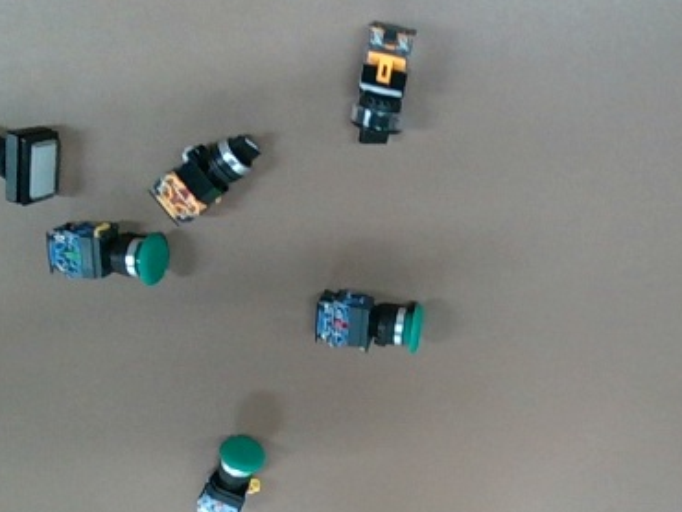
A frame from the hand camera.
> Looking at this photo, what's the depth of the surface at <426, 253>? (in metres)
~0.529 metres
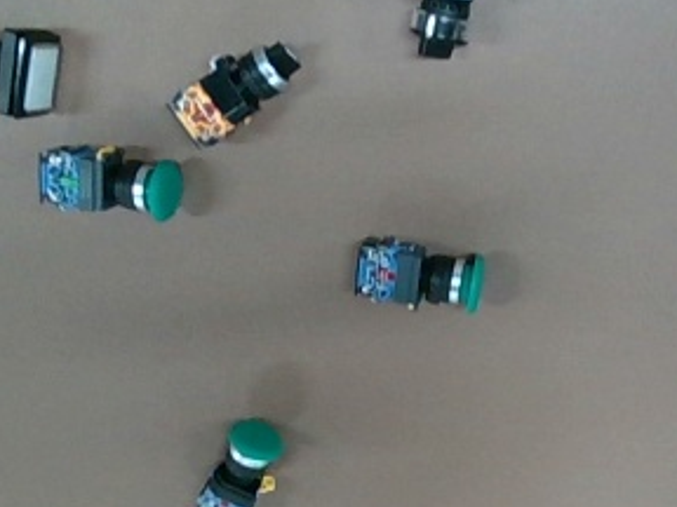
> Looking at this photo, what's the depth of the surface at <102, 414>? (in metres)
~0.661 metres
